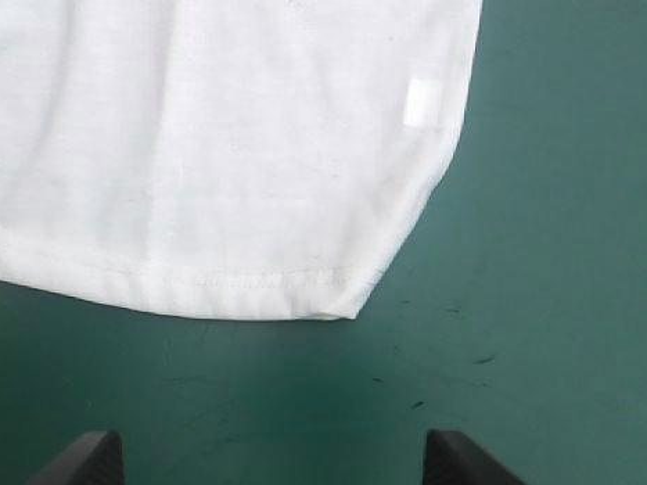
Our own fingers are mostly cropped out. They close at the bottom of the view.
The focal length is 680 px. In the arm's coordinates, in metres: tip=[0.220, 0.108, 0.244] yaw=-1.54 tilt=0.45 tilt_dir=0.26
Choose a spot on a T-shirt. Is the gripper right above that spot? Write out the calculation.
T-shirt: at (186, 158)
Going straight down, the gripper lands at: (303, 405)
Gap right in the picture ~ -0.051 m
Gap up in the picture ~ 0.104 m
Picture right, in the arm's axes = (cos(yaw), sin(yaw)) = (cos(-1.54), sin(-1.54)) = (0.031, -1.000)
Picture up, in the arm's axes = (-sin(yaw), cos(yaw)) = (1.000, 0.031)
Move = gap right * picture right + gap up * picture up = -0.051 * (0.031, -1.000) + 0.104 * (1.000, 0.031) = (0.102, 0.054) m
Goal = tip + move = (0.220, 0.108) + (0.102, 0.054) = (0.322, 0.162) m
Distance to move = sqrt(0.102**2 + 0.054**2) = 0.115 m
Lined up (within 0.02 m)? 0.115 >= 0.02, so no
